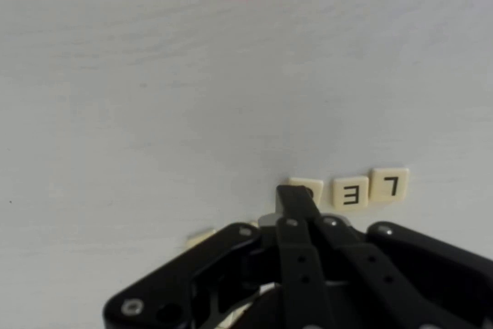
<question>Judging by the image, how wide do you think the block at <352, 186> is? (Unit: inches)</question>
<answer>0.8 inches</answer>
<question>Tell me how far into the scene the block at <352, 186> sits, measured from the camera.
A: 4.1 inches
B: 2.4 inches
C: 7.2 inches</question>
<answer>C</answer>
